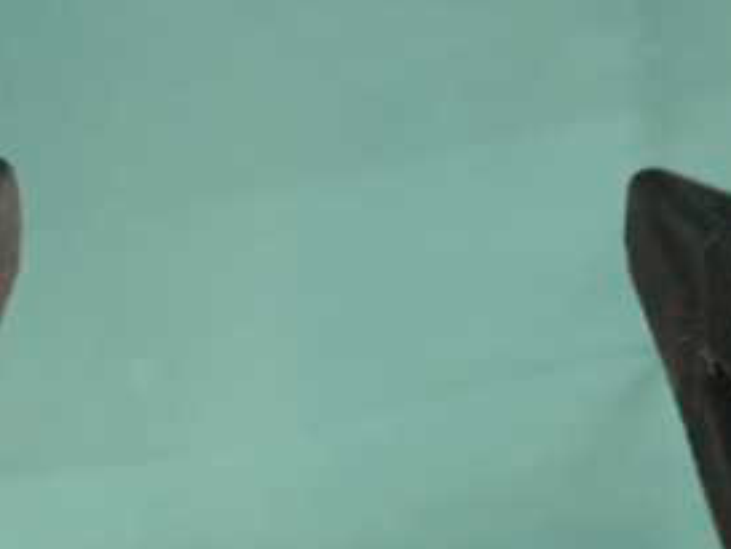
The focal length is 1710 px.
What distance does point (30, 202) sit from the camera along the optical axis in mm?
425

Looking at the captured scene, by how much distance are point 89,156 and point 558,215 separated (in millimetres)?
122

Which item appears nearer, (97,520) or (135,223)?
(135,223)

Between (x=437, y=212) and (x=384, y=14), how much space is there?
5.8 cm

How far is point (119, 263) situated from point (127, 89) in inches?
1.93

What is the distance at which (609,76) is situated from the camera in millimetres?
429

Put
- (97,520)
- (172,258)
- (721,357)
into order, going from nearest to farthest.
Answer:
1. (721,357)
2. (172,258)
3. (97,520)

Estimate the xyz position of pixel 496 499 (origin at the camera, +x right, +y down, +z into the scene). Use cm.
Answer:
(3.7, 6.3, 49.2)

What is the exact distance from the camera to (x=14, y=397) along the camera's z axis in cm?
45.4

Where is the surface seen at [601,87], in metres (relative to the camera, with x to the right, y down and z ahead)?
(0.059, -0.047, 0.430)

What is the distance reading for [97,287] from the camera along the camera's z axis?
44.0 centimetres

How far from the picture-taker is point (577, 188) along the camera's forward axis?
444 millimetres

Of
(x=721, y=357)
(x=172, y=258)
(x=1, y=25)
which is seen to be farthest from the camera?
(x=172, y=258)

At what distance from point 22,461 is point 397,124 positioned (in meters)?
0.139

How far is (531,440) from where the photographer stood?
48.2 cm

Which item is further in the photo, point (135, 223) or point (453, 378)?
point (453, 378)

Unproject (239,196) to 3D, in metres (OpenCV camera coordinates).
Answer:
(-0.032, -0.020, 0.432)

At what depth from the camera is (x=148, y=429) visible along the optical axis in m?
0.464

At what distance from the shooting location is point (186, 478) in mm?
474

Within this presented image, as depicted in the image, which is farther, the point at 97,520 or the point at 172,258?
the point at 97,520

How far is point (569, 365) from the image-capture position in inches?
18.57
